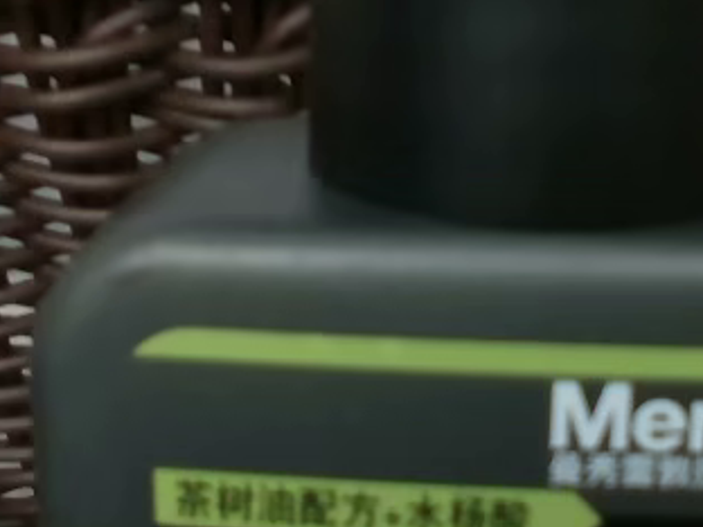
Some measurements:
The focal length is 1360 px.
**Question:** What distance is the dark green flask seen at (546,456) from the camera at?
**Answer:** About 0.07 meters.

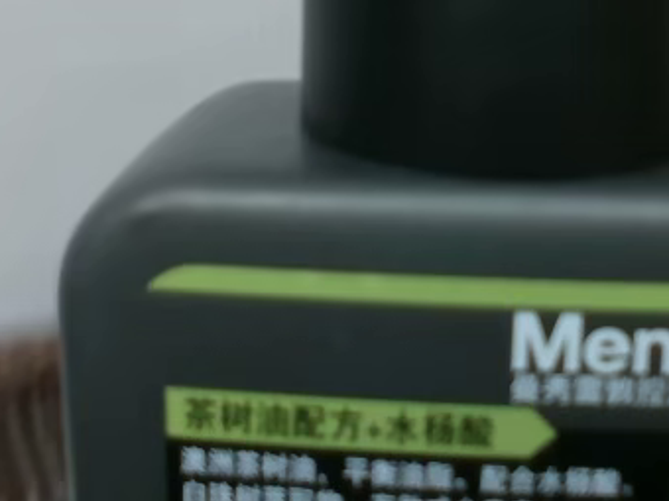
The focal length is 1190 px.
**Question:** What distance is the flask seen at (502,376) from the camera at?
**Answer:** About 0.07 meters.

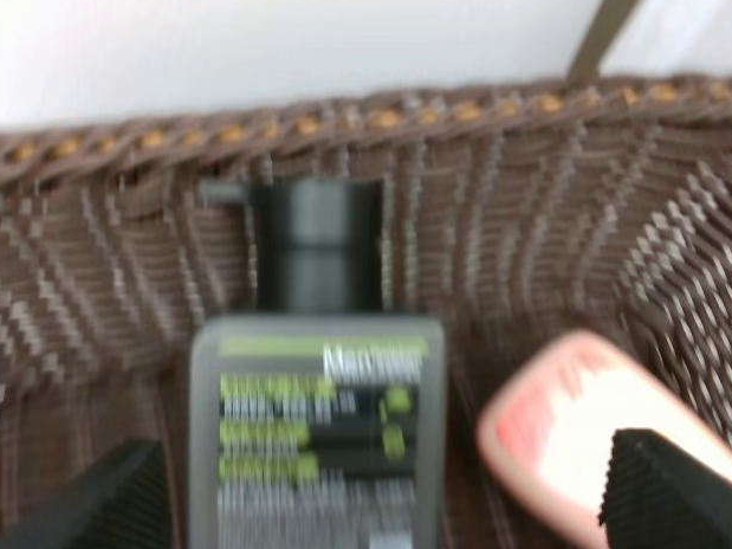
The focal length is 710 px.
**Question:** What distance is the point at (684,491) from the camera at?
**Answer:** About 0.09 meters.

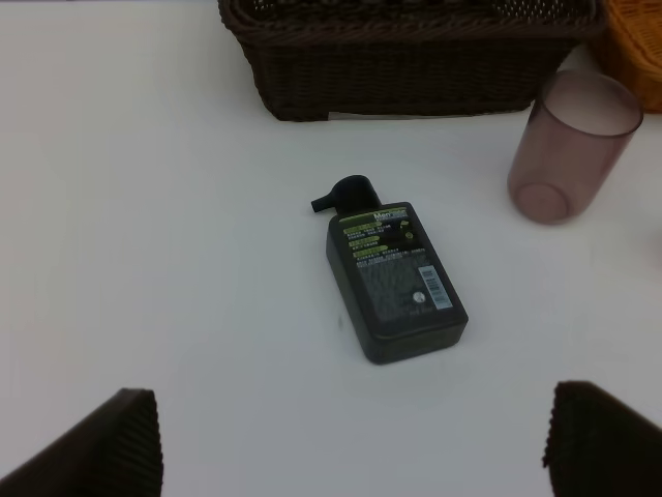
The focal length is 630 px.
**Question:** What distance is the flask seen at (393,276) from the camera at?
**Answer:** About 0.40 meters.

